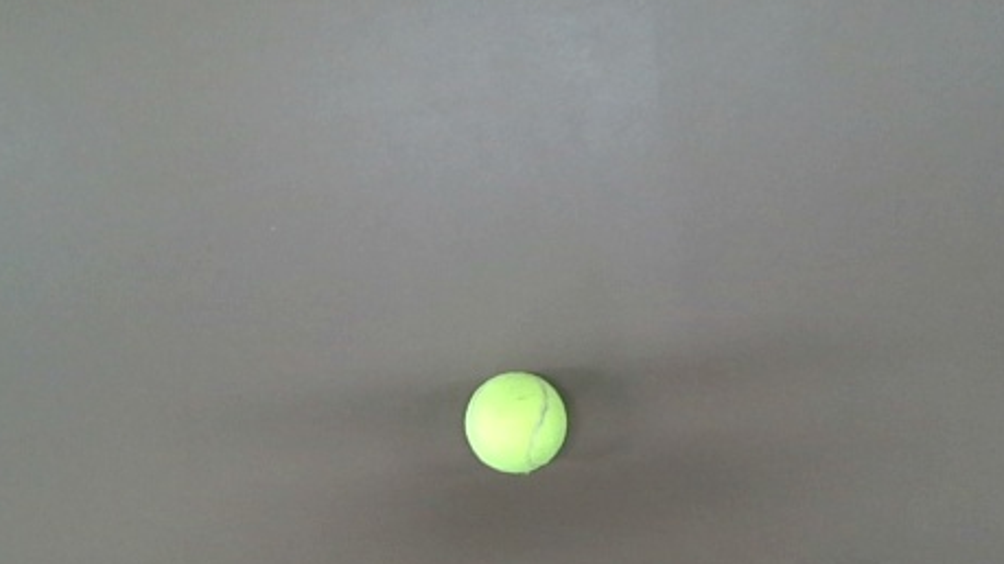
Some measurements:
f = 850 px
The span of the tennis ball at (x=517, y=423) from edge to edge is 6 centimeters.
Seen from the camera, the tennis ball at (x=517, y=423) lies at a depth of 53 centimeters.
